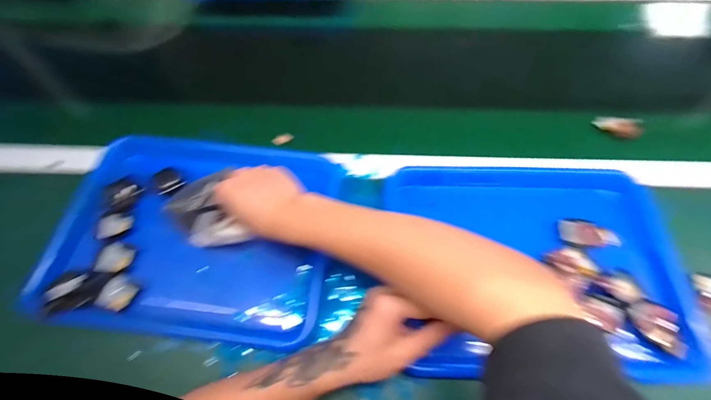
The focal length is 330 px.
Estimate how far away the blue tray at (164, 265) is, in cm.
42.4
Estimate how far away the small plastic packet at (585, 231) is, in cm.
40.7
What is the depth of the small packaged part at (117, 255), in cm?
41.2
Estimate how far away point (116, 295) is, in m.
0.39
